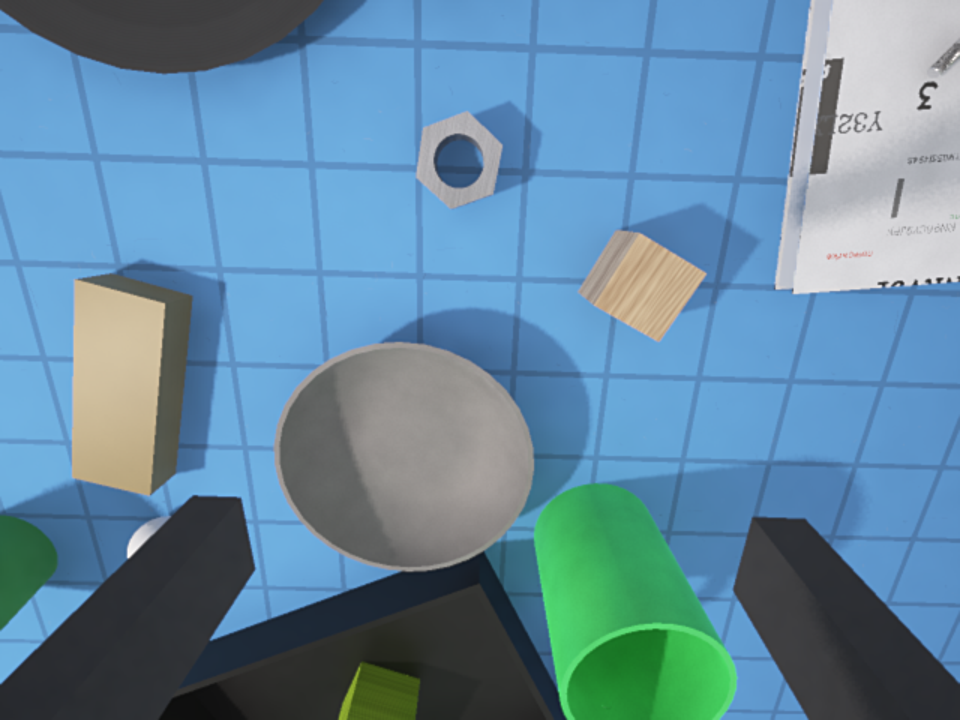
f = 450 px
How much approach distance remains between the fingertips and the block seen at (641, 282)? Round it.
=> Approximately 15 centimeters
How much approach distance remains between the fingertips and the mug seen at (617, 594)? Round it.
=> Approximately 10 centimeters
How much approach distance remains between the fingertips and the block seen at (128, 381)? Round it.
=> Approximately 15 centimeters
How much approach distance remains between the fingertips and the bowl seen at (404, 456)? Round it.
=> Approximately 18 centimeters
